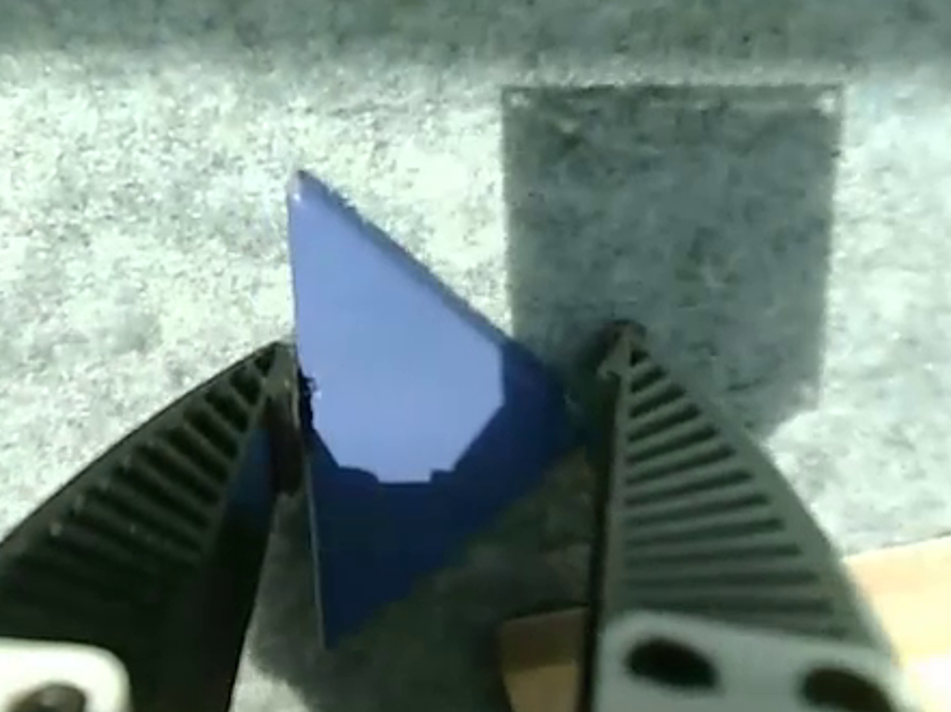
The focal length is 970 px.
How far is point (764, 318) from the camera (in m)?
0.113
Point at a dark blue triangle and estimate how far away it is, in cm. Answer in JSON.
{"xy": [393, 376], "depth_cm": 11.4}
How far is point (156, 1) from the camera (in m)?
0.100
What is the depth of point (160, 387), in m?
0.119
